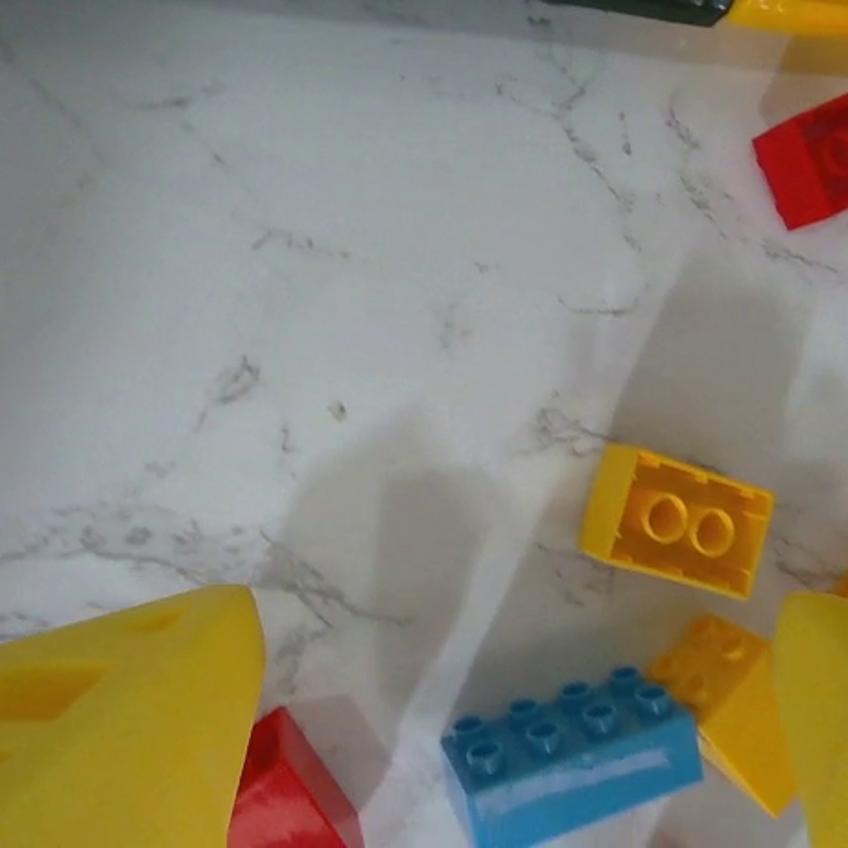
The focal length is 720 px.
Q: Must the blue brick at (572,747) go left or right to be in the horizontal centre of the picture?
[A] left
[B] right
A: A
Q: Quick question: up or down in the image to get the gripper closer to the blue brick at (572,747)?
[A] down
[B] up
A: A
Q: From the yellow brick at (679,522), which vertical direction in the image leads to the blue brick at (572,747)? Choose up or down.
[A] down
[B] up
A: A
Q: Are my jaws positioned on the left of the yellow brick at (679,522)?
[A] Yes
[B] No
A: A
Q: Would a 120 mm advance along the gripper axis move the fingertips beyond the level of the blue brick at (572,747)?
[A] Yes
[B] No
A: A
